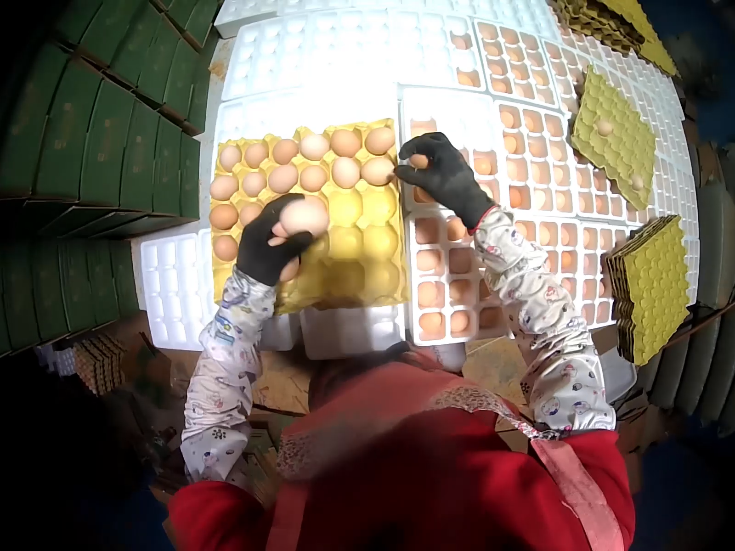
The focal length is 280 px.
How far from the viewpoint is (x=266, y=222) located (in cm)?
30.1

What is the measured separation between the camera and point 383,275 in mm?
413

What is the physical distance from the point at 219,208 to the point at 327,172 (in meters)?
0.183

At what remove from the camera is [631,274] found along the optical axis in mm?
397

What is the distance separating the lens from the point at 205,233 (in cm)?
48.5

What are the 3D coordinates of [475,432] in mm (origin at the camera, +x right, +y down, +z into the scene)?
(101, 153, 228)

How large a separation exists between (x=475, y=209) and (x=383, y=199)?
156 millimetres

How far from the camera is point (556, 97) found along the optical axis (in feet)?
1.458

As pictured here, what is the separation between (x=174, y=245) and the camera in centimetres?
49.5

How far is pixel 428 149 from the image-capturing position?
12.06 inches

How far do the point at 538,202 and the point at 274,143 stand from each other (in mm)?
500

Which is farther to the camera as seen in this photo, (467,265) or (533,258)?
(467,265)

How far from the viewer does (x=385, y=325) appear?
1.871 ft

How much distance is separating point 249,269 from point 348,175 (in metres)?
0.195

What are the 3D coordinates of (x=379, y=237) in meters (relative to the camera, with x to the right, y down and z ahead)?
(0.017, -0.055, 0.406)

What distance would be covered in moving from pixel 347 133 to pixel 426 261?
0.266 metres

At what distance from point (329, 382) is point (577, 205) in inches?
24.22

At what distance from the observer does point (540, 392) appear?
0.829 feet

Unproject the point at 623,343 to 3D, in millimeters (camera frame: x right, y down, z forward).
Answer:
(626, 178, 466)
